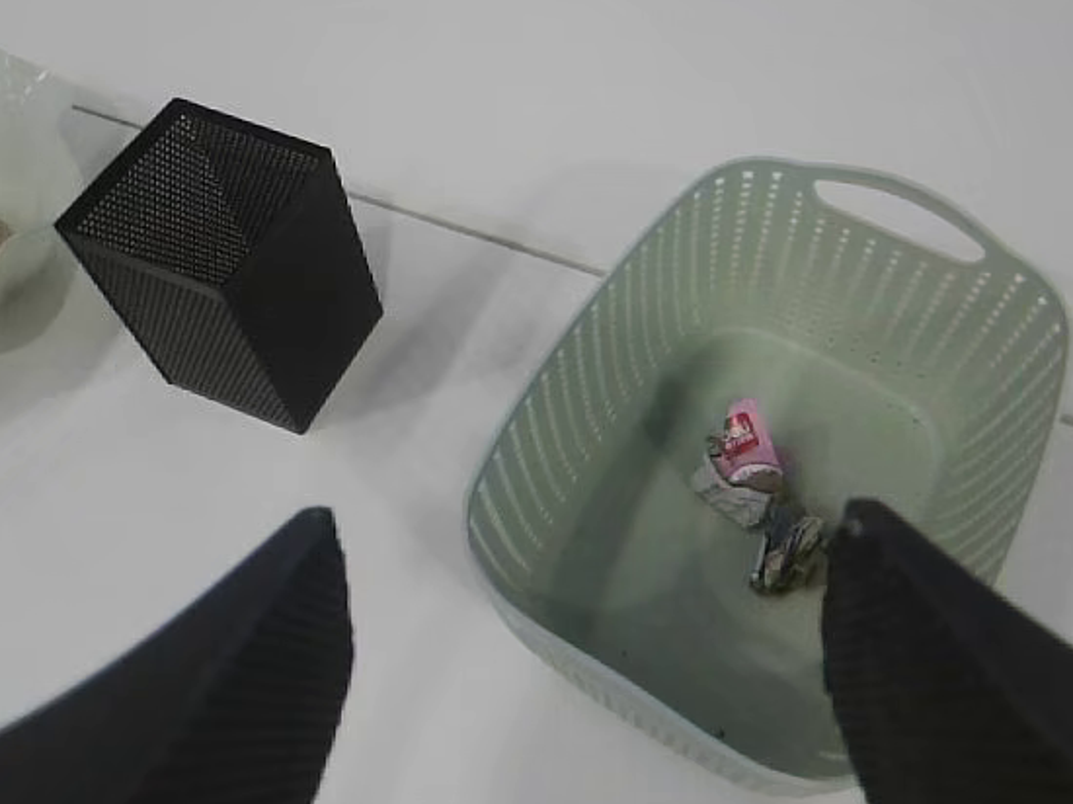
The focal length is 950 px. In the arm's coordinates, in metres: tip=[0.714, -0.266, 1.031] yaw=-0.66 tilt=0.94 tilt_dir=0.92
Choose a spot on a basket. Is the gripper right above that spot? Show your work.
Basket: pixel (605, 389)
Going straight down, the gripper lands at: (576, 752)
Offset right in the image ≈ 0.012 m
Offset up in the image ≈ 0.131 m
Image right, in the arm's axes = (cos(yaw), sin(yaw)) = (cos(-0.66), sin(-0.66)) = (0.790, -0.613)
Image up, in the arm's axes = (-sin(yaw), cos(yaw)) = (0.613, 0.790)
Move = offset right × image right + offset up × image up = 0.012 × (0.790, -0.613) + 0.131 × (0.613, 0.790) = (0.090, 0.096) m
New position = tip + move = (0.714, -0.266) + (0.090, 0.096) = (0.804, -0.170) m
Distance to move = √(0.090² + 0.096²) = 0.132 m
Lined up (within 0.02 m)? 0.132 ≥ 0.02, so no
